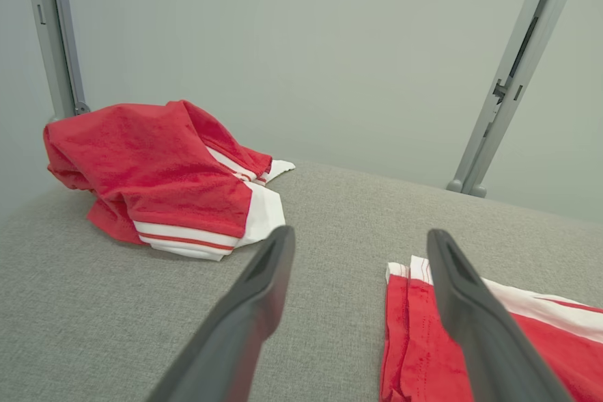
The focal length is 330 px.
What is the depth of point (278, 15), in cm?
69.9
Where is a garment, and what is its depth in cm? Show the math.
Location: (170, 174)
Endpoints: (148, 243), (181, 100)
Span in the image = sqrt((181 - 148)^2 + (243 - 100)^2) = 147 px
Physical span ≈ 12.1 cm
Distance = focal length * physical span / span in the image = 330 * 12.1 / 147 = 27.2 cm
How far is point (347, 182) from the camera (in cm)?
45.8
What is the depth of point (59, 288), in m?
0.238
